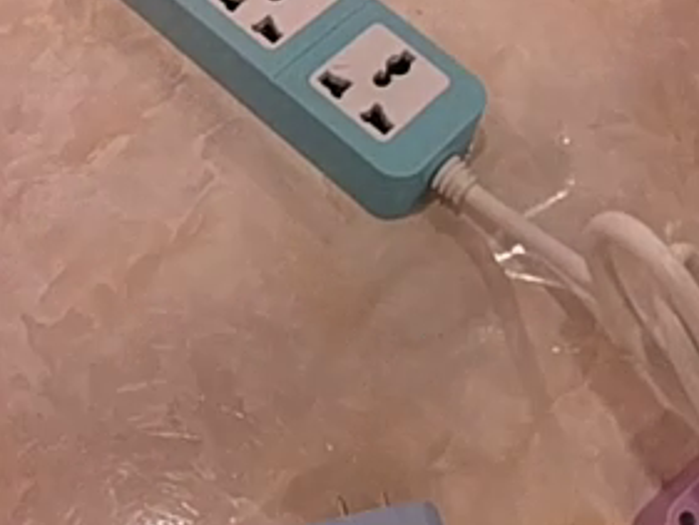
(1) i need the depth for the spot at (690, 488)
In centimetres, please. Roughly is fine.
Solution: 24 centimetres.
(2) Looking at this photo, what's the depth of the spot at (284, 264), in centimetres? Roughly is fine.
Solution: 29 centimetres.
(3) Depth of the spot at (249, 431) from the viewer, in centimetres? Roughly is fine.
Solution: 27 centimetres.
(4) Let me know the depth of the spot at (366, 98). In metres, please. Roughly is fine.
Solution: 0.28 metres.
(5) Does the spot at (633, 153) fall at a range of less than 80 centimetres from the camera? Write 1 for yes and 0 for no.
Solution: 1
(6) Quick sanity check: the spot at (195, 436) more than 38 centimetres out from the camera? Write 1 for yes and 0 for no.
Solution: 0
